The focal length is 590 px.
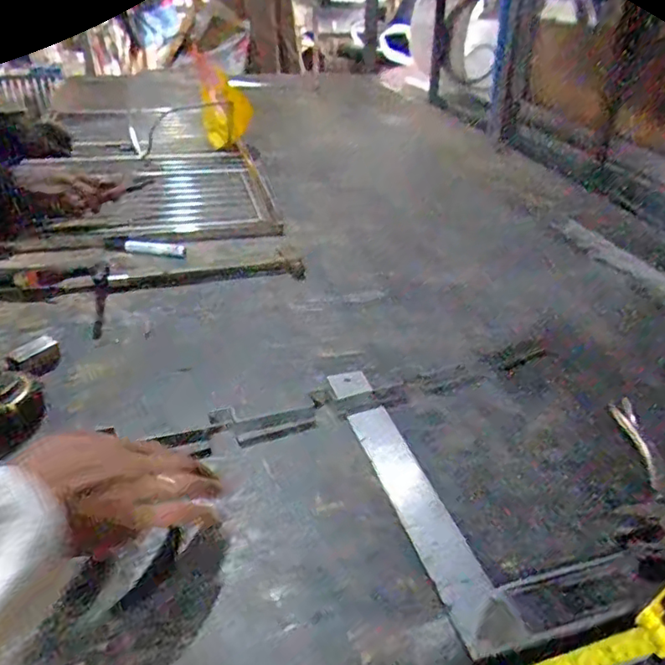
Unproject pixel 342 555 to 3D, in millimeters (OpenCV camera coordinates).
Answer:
(8, 180, 478)

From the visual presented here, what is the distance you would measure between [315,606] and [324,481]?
0.392ft

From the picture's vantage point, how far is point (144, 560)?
0.463m

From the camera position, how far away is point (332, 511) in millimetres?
514

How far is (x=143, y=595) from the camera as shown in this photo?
443mm

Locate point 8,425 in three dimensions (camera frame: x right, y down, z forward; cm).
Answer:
(-30.9, 8.8, 56.7)

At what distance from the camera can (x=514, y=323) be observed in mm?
806

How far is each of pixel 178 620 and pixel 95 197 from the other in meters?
0.714

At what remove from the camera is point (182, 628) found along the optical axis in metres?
0.425

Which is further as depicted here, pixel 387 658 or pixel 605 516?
pixel 605 516

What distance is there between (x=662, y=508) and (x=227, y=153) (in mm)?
1101

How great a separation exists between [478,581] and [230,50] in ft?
8.083

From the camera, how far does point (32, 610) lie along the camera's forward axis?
42.7 centimetres

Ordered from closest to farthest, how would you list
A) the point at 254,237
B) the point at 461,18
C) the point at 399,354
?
1. the point at 399,354
2. the point at 254,237
3. the point at 461,18

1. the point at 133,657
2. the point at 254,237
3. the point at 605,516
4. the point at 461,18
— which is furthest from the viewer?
the point at 461,18

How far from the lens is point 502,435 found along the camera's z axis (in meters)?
0.589

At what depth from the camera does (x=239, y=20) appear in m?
2.544

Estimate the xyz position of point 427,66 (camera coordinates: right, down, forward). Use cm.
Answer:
(41.0, -114.8, 256.6)

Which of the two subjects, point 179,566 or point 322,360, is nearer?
point 179,566

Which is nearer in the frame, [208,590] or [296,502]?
[208,590]

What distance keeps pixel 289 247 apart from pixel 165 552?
566 millimetres

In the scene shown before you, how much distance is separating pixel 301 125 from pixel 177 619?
1.629 meters

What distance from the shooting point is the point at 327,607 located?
0.441m
